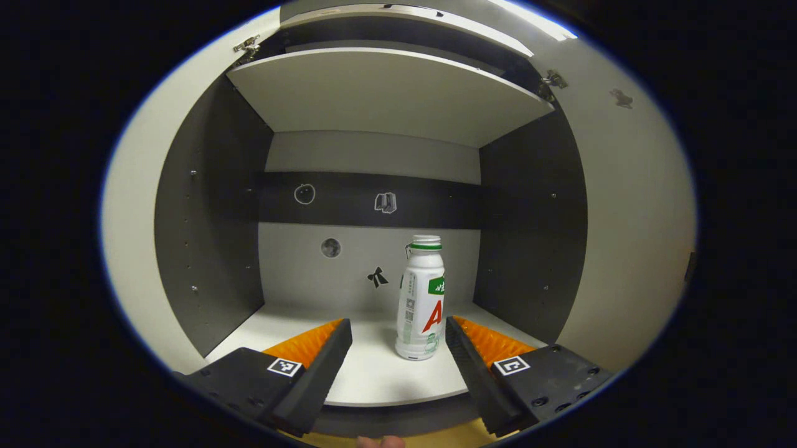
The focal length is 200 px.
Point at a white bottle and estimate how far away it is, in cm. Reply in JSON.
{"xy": [421, 300], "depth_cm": 22.6}
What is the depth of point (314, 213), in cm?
38.0
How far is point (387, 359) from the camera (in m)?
0.234
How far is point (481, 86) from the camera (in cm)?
20.4
